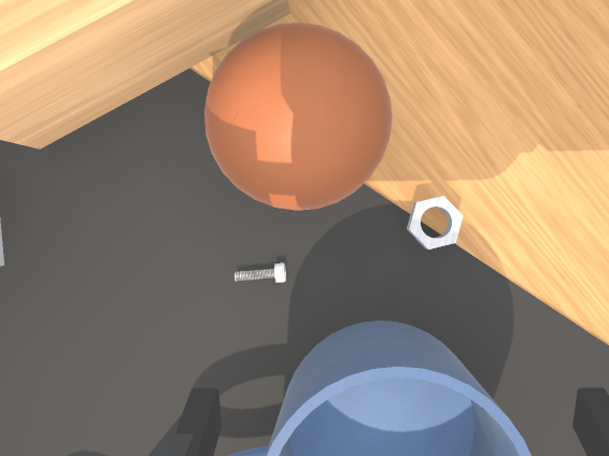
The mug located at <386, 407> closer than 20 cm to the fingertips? yes
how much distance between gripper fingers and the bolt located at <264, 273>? 11.9 cm
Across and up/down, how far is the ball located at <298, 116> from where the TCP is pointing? left: 2.6 cm, then up: 4.9 cm
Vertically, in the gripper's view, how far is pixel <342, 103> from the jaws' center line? up: 5.2 cm
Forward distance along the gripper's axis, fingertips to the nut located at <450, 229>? 11.2 cm
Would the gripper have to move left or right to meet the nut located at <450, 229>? right
